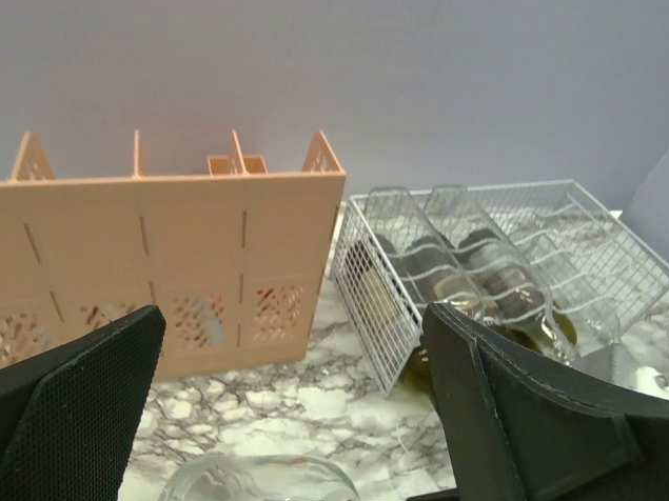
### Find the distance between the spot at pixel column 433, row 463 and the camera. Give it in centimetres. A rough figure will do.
The spot at pixel column 433, row 463 lies at roughly 49 cm from the camera.

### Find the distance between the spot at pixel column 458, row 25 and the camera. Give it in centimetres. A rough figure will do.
The spot at pixel column 458, row 25 lies at roughly 63 cm from the camera.

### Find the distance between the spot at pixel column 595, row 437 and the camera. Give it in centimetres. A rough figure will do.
The spot at pixel column 595, row 437 lies at roughly 6 cm from the camera.

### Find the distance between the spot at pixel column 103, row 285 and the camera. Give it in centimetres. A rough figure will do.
The spot at pixel column 103, row 285 lies at roughly 38 cm from the camera.

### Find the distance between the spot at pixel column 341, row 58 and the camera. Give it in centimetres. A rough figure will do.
The spot at pixel column 341, row 58 lies at roughly 64 cm from the camera.

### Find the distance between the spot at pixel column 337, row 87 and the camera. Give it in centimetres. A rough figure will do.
The spot at pixel column 337, row 87 lies at roughly 67 cm from the camera.

